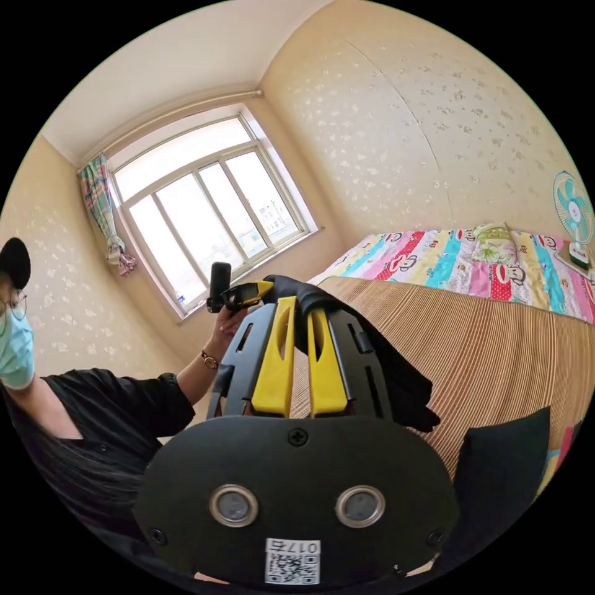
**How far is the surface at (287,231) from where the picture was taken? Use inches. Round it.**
83

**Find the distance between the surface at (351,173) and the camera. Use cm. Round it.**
140

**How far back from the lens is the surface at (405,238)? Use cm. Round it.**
126

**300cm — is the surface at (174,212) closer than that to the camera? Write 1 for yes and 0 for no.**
1

